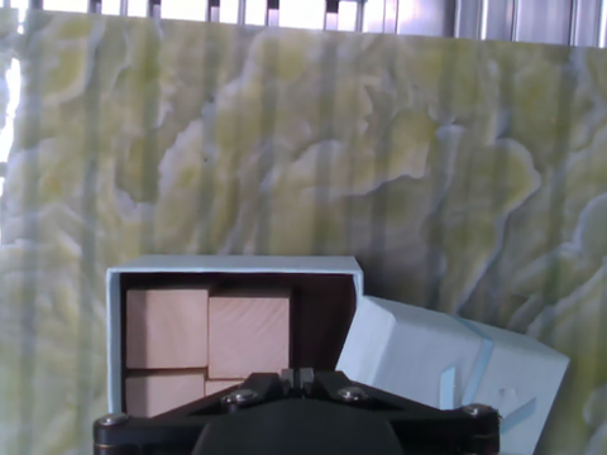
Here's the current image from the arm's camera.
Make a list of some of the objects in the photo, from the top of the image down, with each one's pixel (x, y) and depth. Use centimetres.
- wooden block: [166, 329]; 32.2 cm
- wooden block: [248, 333]; 32.1 cm
- light blue open box: [435, 359]; 30.8 cm
- wooden block: [153, 394]; 32.4 cm

